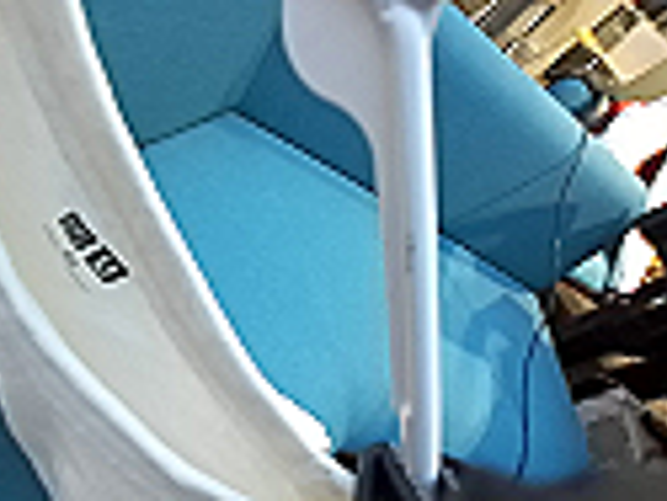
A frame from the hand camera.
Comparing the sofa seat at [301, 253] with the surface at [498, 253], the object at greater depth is the surface at [498, 253].
